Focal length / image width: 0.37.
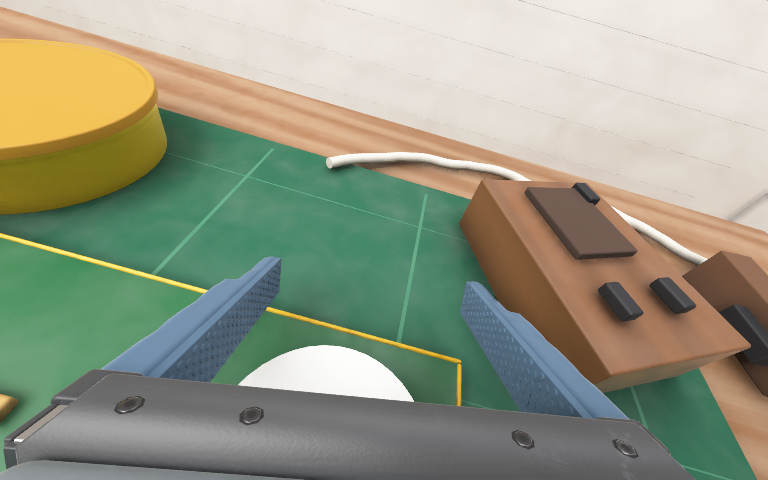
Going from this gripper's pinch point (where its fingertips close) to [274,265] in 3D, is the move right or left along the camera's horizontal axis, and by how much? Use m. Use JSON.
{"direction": "left", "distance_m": 0.059}

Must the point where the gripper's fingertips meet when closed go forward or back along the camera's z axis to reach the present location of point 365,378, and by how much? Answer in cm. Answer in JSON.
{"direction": "back", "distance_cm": 5.1}

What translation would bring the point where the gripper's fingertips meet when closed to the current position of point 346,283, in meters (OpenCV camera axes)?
(-0.024, 0.004, 0.043)

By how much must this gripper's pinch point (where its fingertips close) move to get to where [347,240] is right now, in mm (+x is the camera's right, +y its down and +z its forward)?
(-27, -31, 75)

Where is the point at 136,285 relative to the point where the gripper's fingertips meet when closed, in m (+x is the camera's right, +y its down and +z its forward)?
(-0.158, -0.001, -0.003)

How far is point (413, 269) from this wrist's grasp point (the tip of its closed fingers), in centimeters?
7.5

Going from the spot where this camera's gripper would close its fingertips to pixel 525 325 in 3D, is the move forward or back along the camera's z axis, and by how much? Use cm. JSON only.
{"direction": "back", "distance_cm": 5.6}

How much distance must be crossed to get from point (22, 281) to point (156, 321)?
0.088 m

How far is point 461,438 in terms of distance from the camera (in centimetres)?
6.5

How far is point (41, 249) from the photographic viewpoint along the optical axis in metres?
0.206

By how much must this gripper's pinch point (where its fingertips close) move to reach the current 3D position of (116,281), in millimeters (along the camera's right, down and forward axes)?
(-170, -4, -4)

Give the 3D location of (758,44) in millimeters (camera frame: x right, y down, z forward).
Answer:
(1428, -746, 1161)

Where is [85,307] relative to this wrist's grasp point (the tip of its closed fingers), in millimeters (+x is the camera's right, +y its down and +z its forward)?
(-176, 10, -19)

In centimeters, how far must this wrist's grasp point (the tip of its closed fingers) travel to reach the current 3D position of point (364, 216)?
11.6

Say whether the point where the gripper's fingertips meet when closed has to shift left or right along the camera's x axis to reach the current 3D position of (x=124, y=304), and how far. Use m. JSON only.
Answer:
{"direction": "left", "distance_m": 0.157}

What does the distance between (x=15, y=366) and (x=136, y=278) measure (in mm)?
67

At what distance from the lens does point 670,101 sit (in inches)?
52.86

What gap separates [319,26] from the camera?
142.2 centimetres

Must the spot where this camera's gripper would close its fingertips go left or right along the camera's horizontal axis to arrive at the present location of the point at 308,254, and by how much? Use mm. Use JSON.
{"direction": "left", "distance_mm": 58}

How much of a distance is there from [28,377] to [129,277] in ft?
0.220
